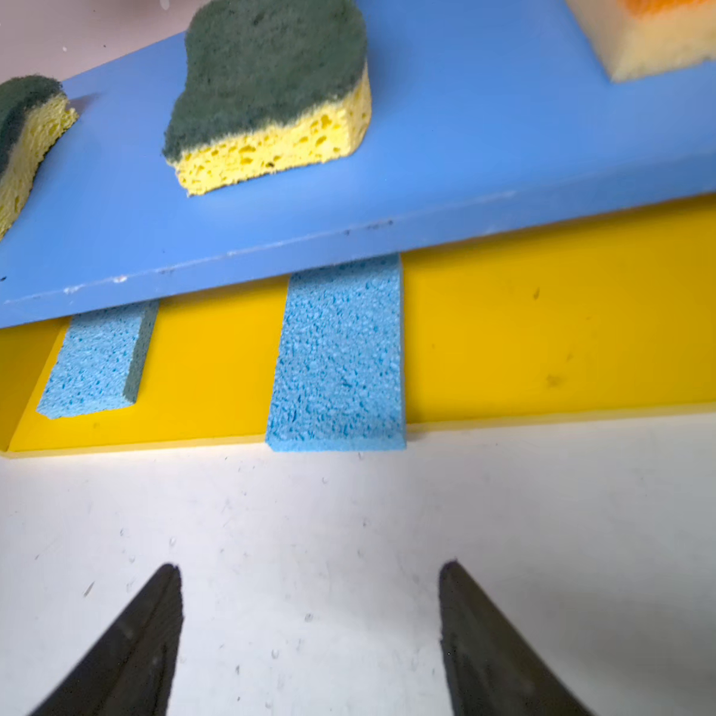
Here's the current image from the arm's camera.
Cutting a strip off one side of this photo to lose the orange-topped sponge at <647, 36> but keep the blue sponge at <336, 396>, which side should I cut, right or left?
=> right
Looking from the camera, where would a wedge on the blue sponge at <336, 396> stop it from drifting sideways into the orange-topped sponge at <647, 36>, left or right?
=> right
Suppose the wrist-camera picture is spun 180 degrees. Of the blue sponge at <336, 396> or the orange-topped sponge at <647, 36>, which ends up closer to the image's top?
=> the blue sponge
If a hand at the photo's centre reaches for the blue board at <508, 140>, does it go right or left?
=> right
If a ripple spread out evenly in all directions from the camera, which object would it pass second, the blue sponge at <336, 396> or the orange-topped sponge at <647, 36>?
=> the blue sponge
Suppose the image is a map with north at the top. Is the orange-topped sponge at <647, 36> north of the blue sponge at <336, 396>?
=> yes
